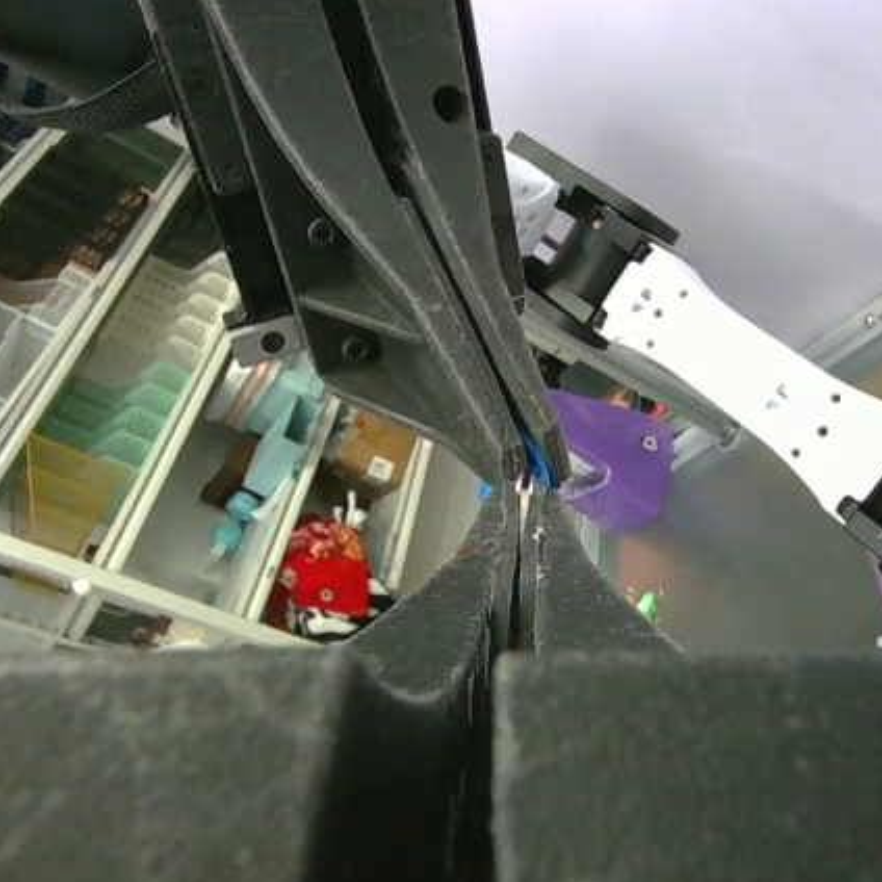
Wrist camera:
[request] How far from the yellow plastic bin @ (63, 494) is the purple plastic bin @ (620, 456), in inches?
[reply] 61.0
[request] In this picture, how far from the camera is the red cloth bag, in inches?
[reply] 77.0
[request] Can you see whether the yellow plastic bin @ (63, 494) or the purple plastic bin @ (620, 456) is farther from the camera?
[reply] yellow plastic bin
